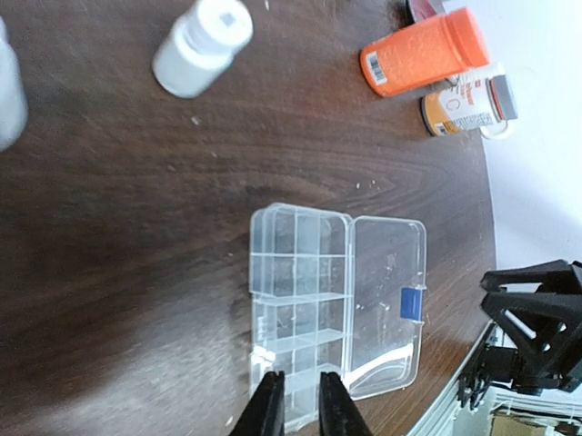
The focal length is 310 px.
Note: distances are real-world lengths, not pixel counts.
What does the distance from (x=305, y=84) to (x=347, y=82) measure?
0.053 metres

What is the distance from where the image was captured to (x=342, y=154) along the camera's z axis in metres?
0.216

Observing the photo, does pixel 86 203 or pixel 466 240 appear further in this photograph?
pixel 466 240

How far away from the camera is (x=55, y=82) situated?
95mm

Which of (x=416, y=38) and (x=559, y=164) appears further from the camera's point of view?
(x=559, y=164)

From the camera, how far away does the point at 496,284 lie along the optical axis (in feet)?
0.671

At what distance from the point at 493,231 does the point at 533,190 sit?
5.18 inches

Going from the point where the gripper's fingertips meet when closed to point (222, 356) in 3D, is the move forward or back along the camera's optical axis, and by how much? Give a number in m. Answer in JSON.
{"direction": "forward", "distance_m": 0.051}

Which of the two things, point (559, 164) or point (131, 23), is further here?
point (559, 164)

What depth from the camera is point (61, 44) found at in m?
0.094

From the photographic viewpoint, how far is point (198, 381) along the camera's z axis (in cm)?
13.4

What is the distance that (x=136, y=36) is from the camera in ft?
0.391

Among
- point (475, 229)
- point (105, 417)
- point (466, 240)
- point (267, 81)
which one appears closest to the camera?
point (105, 417)

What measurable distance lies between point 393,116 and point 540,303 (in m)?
0.210

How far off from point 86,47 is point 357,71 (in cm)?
21.0

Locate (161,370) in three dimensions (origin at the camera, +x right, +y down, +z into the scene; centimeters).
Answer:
(-6.4, 6.7, 12.3)

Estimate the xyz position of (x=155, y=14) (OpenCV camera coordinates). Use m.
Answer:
(-0.078, -0.114, 0.125)

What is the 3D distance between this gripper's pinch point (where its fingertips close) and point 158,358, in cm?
7.3

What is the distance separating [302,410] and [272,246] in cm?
10.2

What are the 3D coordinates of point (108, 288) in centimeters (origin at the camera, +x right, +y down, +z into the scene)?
(-8.1, 2.6, 11.1)

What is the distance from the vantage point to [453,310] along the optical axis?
1.156 feet

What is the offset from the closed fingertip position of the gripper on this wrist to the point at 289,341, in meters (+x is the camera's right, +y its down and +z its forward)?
(-0.006, 0.011, 0.069)

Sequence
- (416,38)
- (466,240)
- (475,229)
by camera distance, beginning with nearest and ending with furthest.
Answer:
(416,38) → (466,240) → (475,229)

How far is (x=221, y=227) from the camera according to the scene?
0.150 meters

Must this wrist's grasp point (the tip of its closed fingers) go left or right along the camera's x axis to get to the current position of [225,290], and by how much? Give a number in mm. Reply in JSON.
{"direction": "left", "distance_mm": 39}

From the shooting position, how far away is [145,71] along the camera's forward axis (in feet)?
0.407

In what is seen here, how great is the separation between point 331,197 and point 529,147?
1.819 ft
